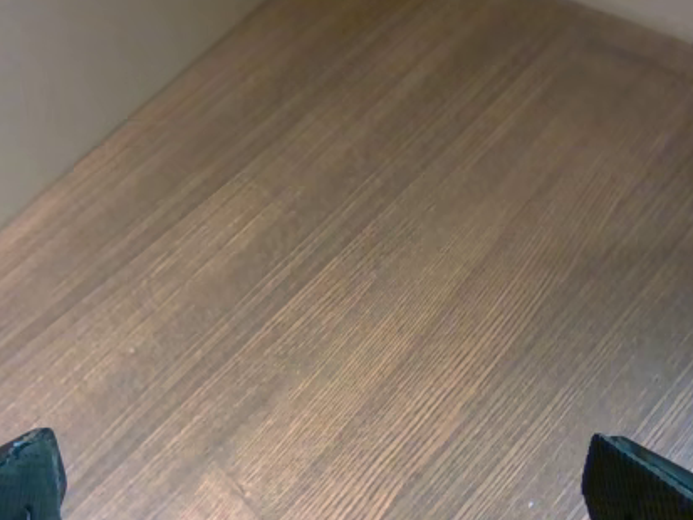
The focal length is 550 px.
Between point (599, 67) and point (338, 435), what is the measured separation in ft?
1.200

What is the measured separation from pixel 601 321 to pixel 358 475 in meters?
0.184

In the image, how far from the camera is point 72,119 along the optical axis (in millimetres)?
460

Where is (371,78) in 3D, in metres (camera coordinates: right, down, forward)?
(0.023, -0.163, 0.487)

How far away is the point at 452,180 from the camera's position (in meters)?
0.422

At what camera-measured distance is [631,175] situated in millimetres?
402

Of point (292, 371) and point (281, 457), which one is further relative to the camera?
point (292, 371)

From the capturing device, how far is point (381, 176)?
1.422 feet

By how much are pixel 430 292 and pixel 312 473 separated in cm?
14.2

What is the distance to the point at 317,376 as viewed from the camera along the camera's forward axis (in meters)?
0.363

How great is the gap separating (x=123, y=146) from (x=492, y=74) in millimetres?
333

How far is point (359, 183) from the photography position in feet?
1.422

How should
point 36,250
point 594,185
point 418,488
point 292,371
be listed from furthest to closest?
point 36,250, point 594,185, point 292,371, point 418,488

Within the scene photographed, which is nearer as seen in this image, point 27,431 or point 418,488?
point 418,488

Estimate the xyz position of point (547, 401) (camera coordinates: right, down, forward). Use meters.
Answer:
(0.123, 0.087, 0.335)

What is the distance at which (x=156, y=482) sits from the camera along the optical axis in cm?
34.4

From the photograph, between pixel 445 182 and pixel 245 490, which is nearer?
pixel 245 490

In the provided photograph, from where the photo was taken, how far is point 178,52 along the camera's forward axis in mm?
511

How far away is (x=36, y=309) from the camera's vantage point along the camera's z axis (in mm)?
419

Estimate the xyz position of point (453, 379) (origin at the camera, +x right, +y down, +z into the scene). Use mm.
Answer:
(69, 77, 350)

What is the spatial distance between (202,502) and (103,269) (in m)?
0.200

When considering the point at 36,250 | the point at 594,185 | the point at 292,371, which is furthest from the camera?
the point at 36,250

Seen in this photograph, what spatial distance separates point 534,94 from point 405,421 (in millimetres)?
289
